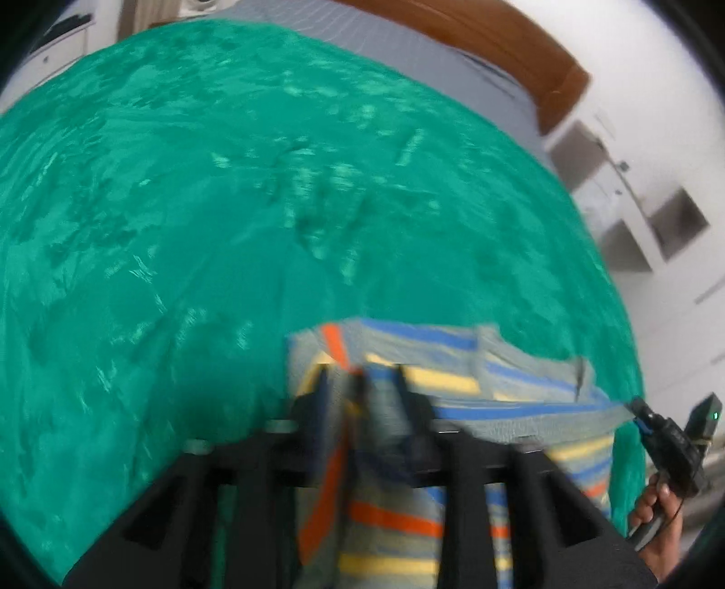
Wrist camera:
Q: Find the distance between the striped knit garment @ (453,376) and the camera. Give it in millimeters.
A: Approximately 164 millimetres.
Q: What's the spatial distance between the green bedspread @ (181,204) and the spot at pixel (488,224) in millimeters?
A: Best guess: 290 millimetres.
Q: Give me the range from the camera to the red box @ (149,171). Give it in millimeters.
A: I don't see the red box anywhere in the frame.
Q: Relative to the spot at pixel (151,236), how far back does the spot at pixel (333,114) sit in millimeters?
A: 139 millimetres more distance.
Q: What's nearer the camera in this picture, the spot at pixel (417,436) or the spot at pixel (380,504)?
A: The closer one is the spot at pixel (417,436).
